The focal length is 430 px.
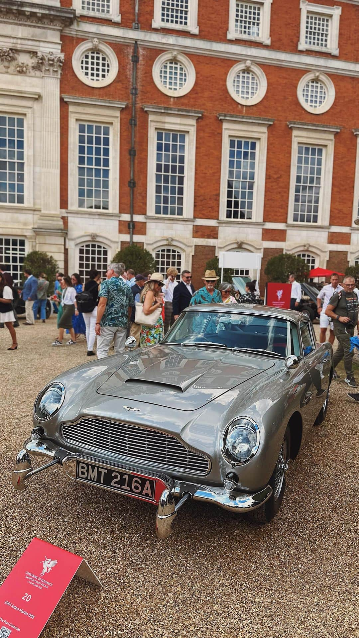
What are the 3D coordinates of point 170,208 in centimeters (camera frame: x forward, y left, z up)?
(2061, 42, 531)

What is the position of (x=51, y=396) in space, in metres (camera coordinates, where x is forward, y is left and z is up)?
(3.25, 0.97, -0.58)

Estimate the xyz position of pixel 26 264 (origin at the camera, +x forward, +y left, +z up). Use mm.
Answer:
(18344, 6543, 2347)

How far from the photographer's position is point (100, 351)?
6.63m

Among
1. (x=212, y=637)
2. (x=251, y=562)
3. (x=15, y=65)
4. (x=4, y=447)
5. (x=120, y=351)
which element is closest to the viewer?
(x=212, y=637)

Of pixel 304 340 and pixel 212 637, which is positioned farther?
pixel 304 340

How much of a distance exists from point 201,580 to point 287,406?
123cm

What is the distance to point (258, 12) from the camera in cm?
2044

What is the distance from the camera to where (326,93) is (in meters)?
21.6

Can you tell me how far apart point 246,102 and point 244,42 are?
8.98 feet

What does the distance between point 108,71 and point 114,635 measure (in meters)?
21.4

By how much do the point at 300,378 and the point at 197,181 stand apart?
1827 centimetres

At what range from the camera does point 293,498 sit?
3496 mm

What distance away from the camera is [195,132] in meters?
20.1

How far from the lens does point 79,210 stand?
1939 centimetres

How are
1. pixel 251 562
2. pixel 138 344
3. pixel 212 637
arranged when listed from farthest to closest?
1. pixel 138 344
2. pixel 251 562
3. pixel 212 637

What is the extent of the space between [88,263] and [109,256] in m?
1.01

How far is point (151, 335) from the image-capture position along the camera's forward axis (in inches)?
249

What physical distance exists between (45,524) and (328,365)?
3.44 meters

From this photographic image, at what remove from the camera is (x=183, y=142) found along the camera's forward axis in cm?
2034

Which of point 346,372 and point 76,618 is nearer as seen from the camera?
point 76,618

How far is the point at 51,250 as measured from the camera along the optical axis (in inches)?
747

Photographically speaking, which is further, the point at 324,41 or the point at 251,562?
the point at 324,41
